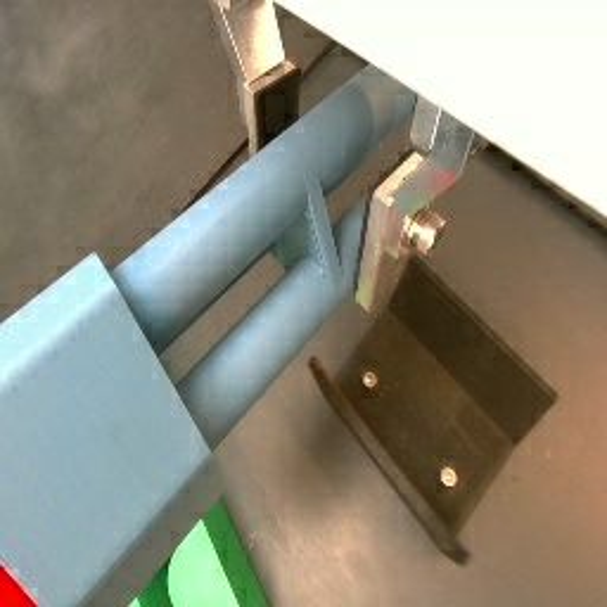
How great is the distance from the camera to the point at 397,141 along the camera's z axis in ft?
1.187

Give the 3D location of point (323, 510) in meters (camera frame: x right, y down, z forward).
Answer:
(0.021, 0.117, 0.282)

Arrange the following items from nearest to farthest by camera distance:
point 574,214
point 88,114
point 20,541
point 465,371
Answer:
point 20,541 < point 465,371 < point 574,214 < point 88,114

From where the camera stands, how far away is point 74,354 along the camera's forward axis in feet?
0.261

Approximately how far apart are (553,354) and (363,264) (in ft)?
0.748

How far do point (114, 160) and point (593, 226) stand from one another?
16.64 inches

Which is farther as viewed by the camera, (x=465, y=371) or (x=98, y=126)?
(x=98, y=126)

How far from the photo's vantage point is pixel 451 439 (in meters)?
0.270

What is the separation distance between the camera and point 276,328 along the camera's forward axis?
12.2cm

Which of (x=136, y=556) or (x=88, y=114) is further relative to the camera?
(x=88, y=114)

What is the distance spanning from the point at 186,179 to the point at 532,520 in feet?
1.205

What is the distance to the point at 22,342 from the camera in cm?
7.8

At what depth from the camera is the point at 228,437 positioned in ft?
1.029

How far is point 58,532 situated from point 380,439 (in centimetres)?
23.4

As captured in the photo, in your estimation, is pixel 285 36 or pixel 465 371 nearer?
pixel 465 371

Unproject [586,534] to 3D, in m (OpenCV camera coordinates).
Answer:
(0.191, 0.113, 0.243)

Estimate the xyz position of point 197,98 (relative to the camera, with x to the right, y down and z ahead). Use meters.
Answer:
(-0.098, -0.156, 0.369)

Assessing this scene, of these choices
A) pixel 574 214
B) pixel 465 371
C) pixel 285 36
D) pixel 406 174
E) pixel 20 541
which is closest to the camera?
pixel 20 541

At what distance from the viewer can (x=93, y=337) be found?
0.082 meters

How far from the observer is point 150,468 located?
9.0cm

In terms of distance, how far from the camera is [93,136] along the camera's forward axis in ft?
1.130

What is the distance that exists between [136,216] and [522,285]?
355 millimetres

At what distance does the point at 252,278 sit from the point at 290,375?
0.268 ft
